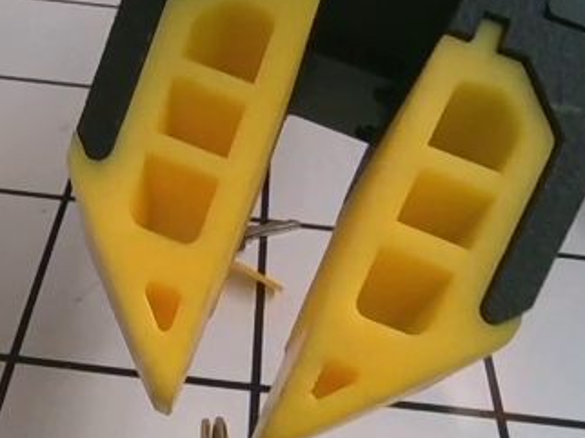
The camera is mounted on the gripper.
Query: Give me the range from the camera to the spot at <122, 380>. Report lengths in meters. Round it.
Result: 0.28
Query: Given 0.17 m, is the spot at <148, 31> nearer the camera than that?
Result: Yes.
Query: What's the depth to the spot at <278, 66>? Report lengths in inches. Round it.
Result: 4
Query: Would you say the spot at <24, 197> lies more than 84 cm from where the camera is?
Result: No.
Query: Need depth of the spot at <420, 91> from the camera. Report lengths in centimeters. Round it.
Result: 10
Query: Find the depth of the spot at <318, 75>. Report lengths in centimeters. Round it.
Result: 15
